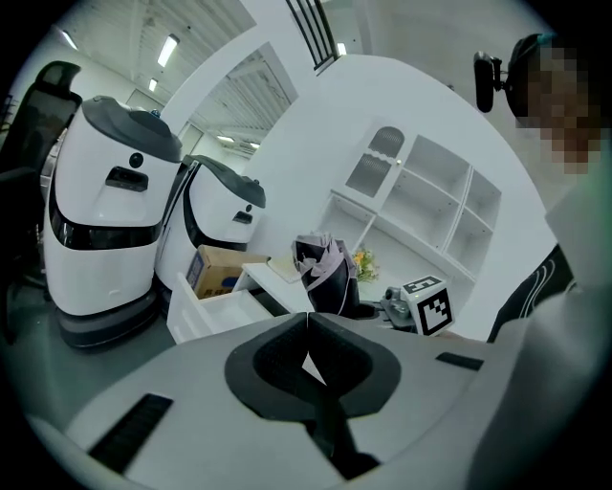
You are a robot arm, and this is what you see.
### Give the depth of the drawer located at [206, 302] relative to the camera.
41.8 centimeters

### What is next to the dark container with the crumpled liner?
A bunch of yellow flowers is next to it.

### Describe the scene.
A fisheye view shows a bright room with white walls, a white shelving unit and two white-and-black machines that look like robots on the left. In the middle is a white piece of furniture with an open drawer, near a cardboard box, a dark container with a crumpled liner and some yellow flowers. A person with a blurred face, wearing a head-mounted device, is at the right edge.

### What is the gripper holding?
The gripper doesn't appear to be holding anything.

